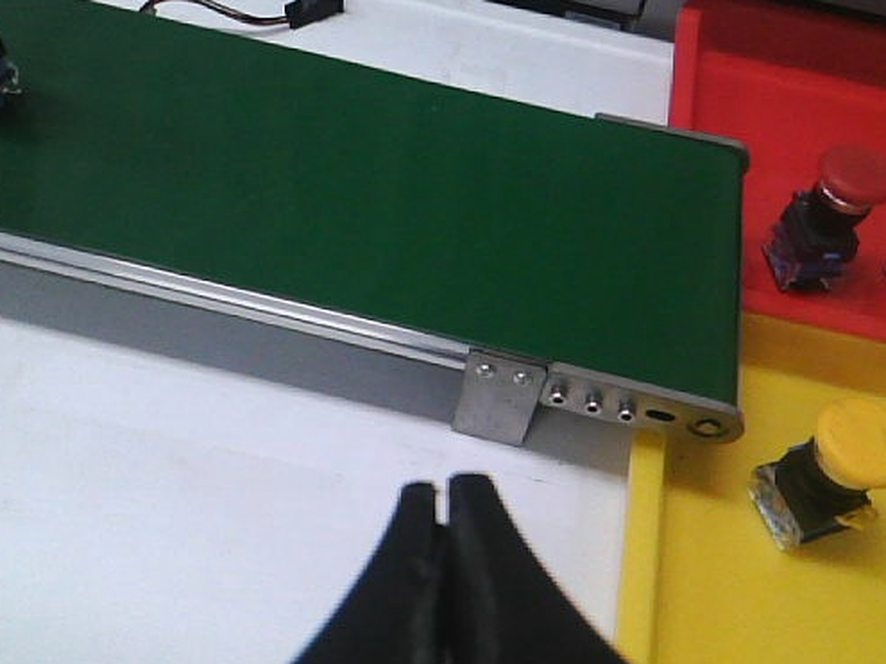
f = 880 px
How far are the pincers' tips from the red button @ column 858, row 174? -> 373 mm
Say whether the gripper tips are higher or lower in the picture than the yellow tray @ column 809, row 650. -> higher
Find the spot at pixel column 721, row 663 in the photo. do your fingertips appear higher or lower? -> higher
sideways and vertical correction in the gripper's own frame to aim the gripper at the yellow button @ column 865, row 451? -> 156 mm to the right; 97 mm down
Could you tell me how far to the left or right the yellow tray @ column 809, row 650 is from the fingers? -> 146 mm to the right
